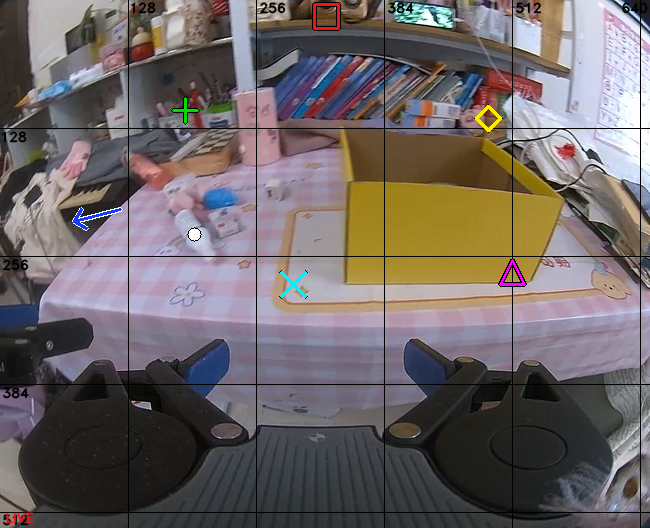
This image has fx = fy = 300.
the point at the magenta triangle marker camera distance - 29 cm
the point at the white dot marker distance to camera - 35 cm
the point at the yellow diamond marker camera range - 68 cm
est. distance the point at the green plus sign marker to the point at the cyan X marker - 81 cm
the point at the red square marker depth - 52 cm
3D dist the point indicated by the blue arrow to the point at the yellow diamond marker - 113 cm
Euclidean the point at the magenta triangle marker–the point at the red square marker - 66 cm
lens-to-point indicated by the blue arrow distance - 57 cm
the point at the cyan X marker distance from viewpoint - 31 cm
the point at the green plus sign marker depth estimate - 80 cm
